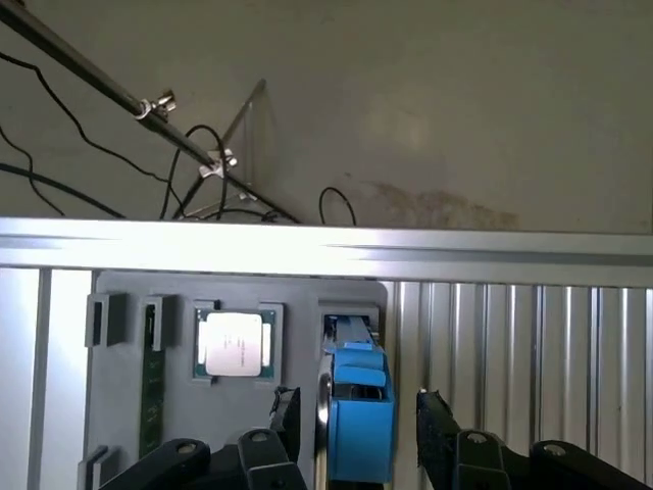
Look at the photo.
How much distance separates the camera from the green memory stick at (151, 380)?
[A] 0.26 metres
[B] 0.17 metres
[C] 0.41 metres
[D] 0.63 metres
A
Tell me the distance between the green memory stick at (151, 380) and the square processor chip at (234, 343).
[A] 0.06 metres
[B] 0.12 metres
A
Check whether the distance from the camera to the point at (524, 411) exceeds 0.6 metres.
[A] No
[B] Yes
A
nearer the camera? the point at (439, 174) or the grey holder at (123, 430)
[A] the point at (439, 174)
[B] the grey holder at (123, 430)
B
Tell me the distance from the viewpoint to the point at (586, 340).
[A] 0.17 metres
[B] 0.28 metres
B
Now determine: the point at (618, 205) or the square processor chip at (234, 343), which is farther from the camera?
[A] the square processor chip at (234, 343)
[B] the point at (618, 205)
B
